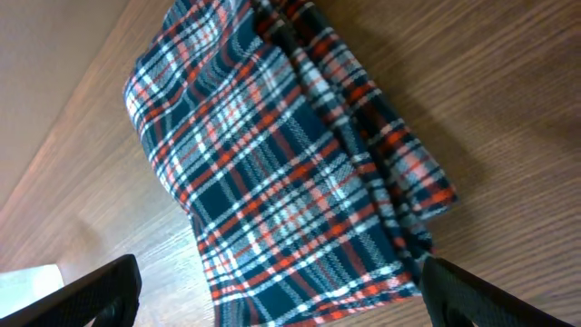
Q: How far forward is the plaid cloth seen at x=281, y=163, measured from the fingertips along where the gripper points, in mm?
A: 81 millimeters.
